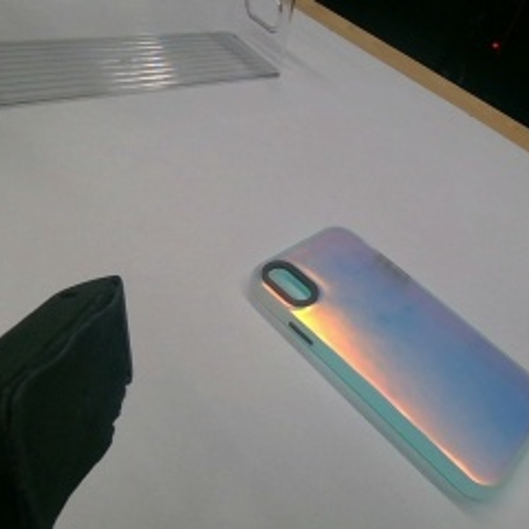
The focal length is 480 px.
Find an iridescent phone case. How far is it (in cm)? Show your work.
Location: (402, 351)
Edges: (294, 247), (517, 463)
Apparent size = sqrt((517 - 294)^2 + (463 - 247)^2) = 310 px
Real size: about 14.2 cm
Depth = focal length * real size / apparent size = 480 * 14.2 / 310 = 22.0 cm
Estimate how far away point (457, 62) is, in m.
1.693
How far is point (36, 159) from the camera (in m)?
0.281
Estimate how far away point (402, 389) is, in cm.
20.7
